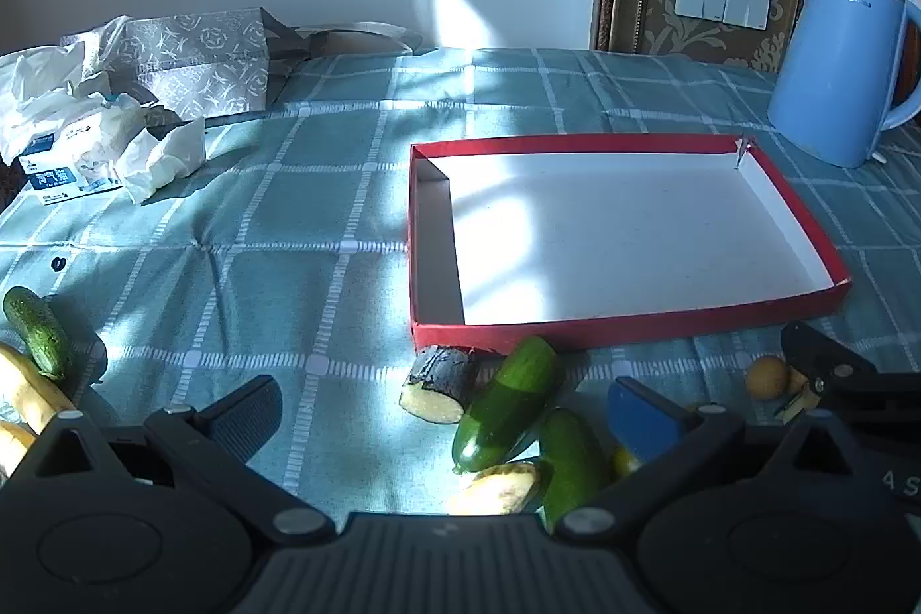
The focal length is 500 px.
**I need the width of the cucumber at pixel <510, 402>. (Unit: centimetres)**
3.1 centimetres

